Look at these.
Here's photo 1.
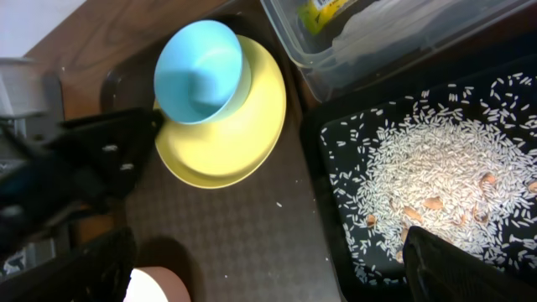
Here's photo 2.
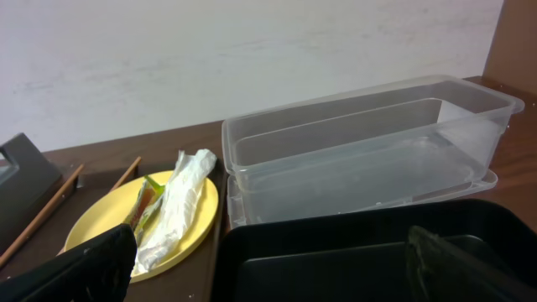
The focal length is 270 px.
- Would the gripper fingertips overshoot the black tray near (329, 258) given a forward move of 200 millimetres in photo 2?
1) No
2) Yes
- 2
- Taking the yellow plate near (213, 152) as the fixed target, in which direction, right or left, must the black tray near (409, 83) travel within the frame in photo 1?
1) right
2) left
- 2
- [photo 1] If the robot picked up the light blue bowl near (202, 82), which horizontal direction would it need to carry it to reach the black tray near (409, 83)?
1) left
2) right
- 2
